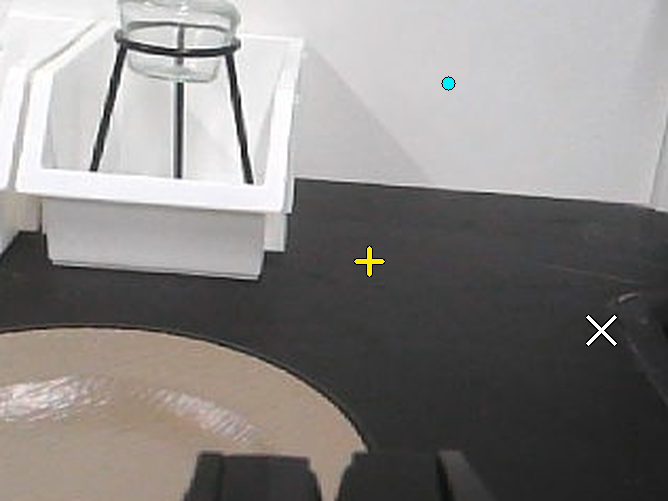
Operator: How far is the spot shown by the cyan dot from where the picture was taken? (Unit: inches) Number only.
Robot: 32.1
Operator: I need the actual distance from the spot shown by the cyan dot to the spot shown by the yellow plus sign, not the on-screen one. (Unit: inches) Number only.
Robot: 7.7
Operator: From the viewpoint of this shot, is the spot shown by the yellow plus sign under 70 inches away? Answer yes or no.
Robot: Yes.
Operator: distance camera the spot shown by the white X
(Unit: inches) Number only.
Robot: 24.4
